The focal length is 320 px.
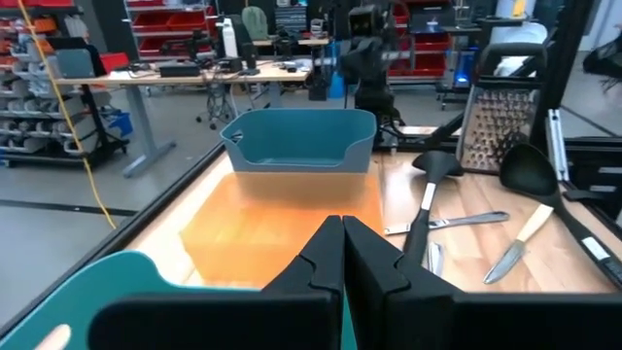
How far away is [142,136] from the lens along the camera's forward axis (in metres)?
2.783

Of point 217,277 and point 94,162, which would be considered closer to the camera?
point 217,277

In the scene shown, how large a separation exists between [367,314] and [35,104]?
334.8cm

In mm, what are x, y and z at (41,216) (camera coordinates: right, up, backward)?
(-1839, -259, -2100)

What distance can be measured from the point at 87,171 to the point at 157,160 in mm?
536

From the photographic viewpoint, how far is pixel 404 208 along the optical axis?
1.789ft

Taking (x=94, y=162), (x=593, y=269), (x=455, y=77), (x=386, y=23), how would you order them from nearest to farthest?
(x=593, y=269)
(x=386, y=23)
(x=94, y=162)
(x=455, y=77)

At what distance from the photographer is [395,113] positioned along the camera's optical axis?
0.842 metres

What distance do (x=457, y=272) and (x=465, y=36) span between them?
3.716 meters

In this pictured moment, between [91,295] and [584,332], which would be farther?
[91,295]

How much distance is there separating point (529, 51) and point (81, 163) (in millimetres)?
3200

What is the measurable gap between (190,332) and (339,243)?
5.0 cm

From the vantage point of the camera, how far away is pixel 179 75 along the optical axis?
7.069ft

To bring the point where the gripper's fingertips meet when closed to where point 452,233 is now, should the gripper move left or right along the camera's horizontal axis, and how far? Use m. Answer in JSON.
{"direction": "right", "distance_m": 0.203}

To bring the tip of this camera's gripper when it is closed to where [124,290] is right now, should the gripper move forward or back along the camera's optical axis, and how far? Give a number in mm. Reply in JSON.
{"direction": "forward", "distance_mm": 181}

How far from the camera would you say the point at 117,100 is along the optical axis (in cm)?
355.7

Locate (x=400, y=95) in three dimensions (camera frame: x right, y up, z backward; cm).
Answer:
(111.3, 104.8, -401.2)

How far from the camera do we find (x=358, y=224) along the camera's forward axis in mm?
97

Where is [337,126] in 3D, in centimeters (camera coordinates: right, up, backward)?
(5.1, 10.8, -66.9)

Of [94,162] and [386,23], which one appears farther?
[94,162]

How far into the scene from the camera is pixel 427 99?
12.598 feet

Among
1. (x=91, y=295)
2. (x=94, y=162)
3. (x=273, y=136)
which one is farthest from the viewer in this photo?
(x=94, y=162)

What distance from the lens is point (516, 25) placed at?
9.673 ft

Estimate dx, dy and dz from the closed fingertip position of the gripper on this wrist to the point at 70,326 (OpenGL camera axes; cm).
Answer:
(-21.0, -10.3, -14.6)

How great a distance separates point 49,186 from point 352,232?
125.44 inches

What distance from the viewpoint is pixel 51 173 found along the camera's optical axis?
104.90 inches

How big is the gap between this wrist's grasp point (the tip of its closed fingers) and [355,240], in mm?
26
